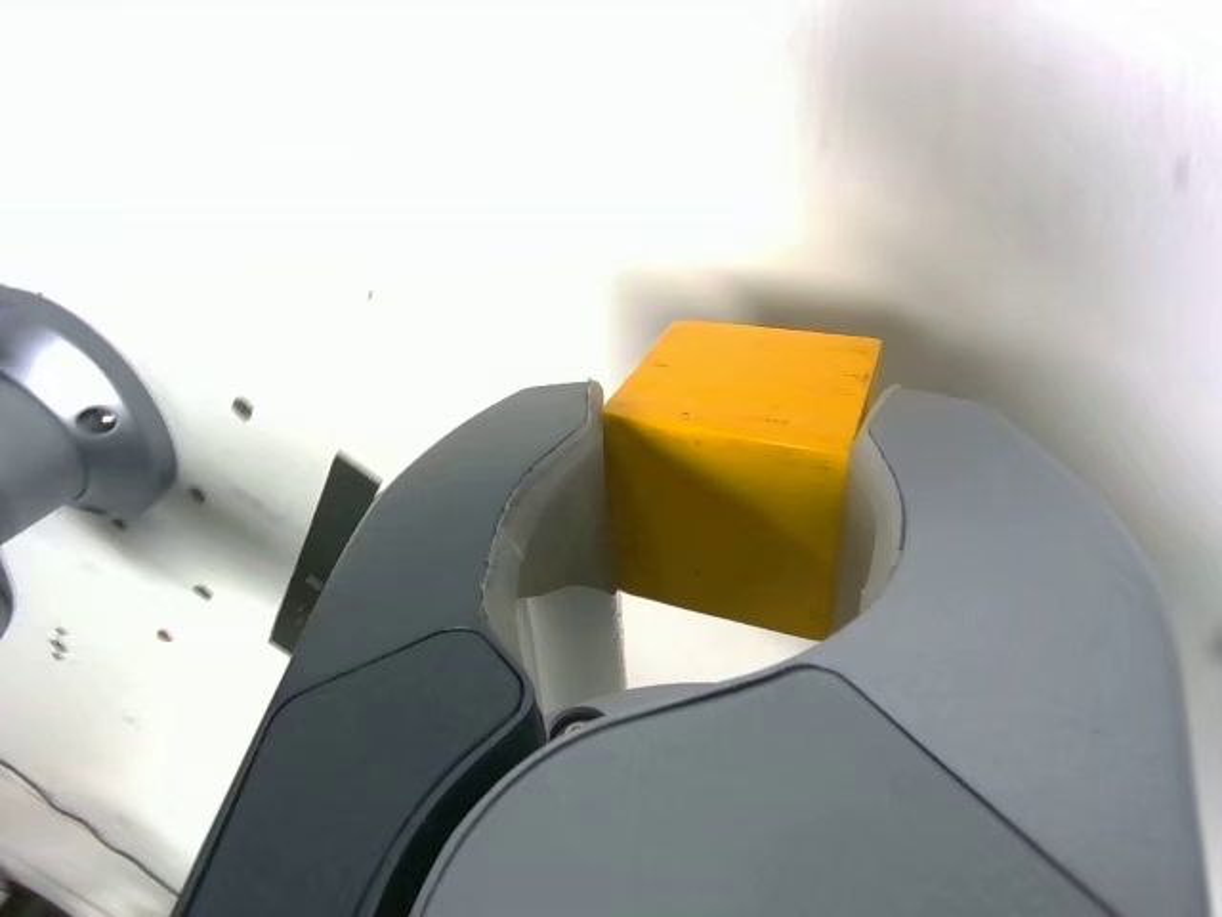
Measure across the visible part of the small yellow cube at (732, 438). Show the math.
Actual size: about 5.4 cm
Endpoints: (702, 611), (752, 325)
Size in the image = sqrt((752 - 702)^2 + (611 - 325)^2) = 290 px
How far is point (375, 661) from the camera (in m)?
0.074
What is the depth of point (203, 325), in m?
0.266
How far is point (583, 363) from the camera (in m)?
0.220
